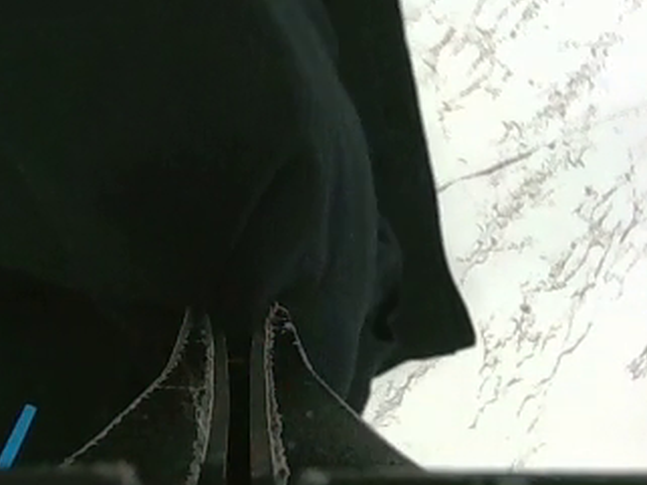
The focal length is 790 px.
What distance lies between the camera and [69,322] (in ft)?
0.825

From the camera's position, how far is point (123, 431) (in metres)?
0.087

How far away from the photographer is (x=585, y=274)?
453mm

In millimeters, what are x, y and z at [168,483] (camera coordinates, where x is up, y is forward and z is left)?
(-22, 72, 14)

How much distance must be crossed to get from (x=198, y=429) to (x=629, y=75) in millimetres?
422

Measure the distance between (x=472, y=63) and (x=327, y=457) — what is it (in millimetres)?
335

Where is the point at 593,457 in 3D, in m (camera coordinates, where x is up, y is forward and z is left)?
(-0.126, 0.478, -0.157)

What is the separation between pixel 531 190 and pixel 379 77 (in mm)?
120

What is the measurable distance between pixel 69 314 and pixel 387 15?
19.0cm

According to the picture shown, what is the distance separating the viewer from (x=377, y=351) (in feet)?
1.188

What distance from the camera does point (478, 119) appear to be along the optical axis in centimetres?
39.6

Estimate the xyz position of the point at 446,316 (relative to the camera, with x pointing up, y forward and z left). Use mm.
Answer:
(-35, 384, -58)

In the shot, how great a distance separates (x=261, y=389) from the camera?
0.103m

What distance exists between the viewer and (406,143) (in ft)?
1.175

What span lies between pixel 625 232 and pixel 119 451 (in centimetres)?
43.1

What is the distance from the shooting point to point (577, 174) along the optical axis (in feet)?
1.439

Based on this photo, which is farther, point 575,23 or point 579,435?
point 579,435

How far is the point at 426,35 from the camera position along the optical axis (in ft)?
1.221

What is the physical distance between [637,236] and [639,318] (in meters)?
0.050
